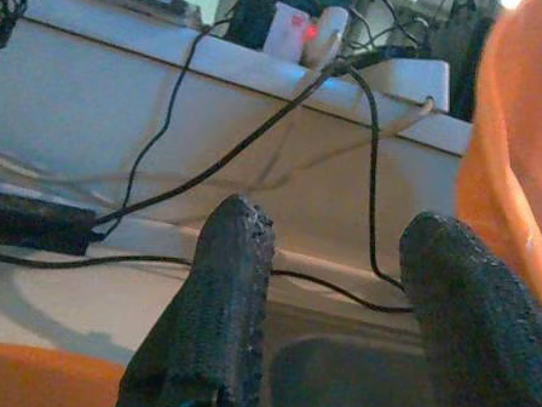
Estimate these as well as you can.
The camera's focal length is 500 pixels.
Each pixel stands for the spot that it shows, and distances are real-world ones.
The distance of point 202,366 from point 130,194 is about 44.3 centimetres.
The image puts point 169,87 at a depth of 46.4 centimetres.
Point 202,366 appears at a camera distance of 6.1 centimetres.
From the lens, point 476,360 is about 6.4 centimetres away.
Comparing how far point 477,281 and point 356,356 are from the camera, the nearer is point 477,281.
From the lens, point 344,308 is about 52.4 centimetres away.
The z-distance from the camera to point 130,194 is 48.4 centimetres.
